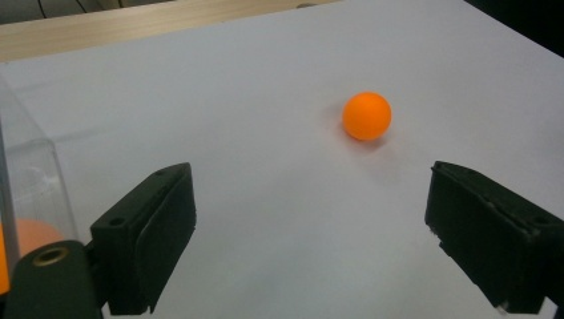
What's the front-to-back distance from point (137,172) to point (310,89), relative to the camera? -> ~3.1 in
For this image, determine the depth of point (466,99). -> ~12.1 in
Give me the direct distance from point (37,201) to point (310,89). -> ~8.9 in
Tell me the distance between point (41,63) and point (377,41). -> ~13.5 in
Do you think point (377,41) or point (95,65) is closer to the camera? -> point (95,65)
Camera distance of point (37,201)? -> ~6.9 in
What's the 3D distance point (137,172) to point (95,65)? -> ~4.9 in
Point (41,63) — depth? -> ~9.6 in
